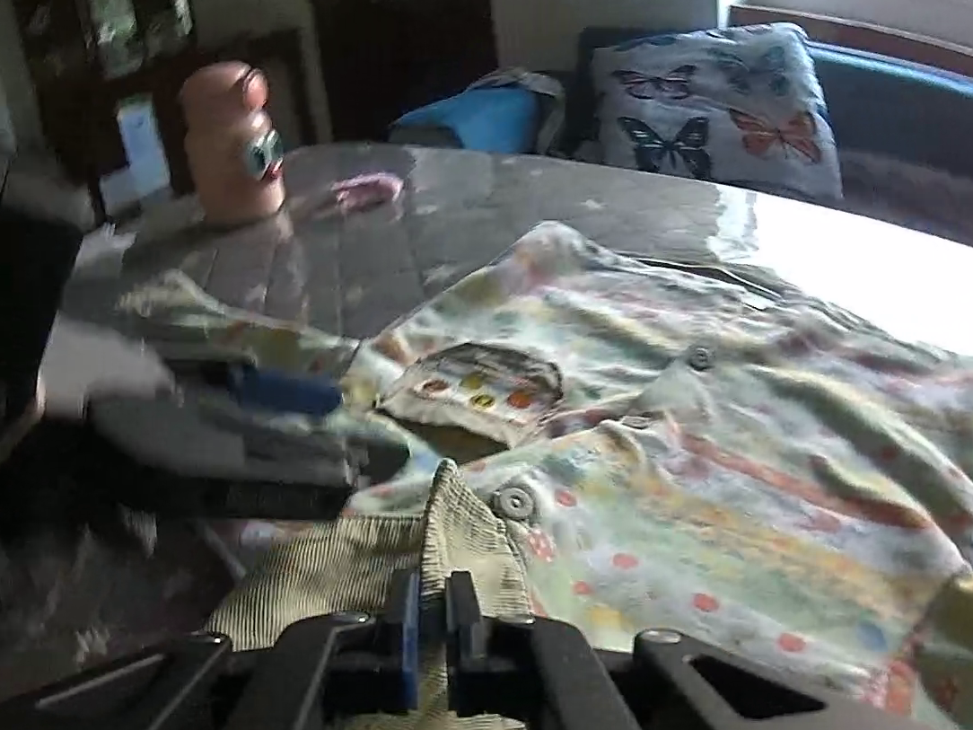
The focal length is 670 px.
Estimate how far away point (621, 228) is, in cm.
48.8
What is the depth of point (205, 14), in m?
2.640
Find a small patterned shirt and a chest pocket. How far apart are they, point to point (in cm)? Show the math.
Small patterned shirt: pixel (698, 434), depth ≈ 28.9 cm
Chest pocket: pixel (474, 389), depth ≈ 33.5 cm
Gap across the image ≈ 10.3 cm
Depth gap = 33.5 - 28.9 = 4.6 cm
Distance = √(gap across the image² + depth gap²) = √(10.3² + 4.6²) = 11.3 cm
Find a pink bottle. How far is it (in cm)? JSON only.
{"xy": [236, 146], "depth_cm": 55.0}
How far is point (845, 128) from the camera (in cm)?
136.6
